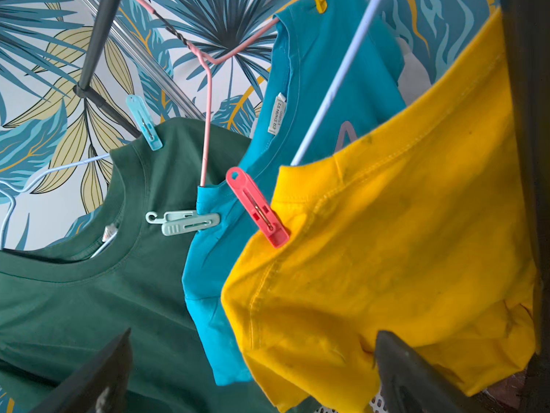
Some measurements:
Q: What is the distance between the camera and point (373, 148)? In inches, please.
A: ~6 inches
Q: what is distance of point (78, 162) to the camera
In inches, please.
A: ~24 inches
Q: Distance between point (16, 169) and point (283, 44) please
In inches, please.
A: ~27 inches
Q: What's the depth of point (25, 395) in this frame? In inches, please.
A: ~12 inches
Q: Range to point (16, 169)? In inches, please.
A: ~21 inches
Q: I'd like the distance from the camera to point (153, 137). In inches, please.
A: ~12 inches
